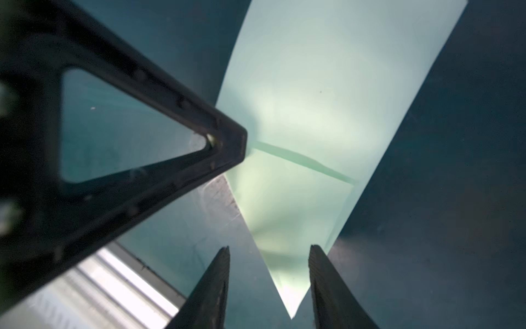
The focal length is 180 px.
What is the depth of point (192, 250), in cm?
15.2
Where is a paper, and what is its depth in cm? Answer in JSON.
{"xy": [329, 65], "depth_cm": 11.2}
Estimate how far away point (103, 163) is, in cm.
16.5
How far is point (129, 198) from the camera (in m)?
0.06
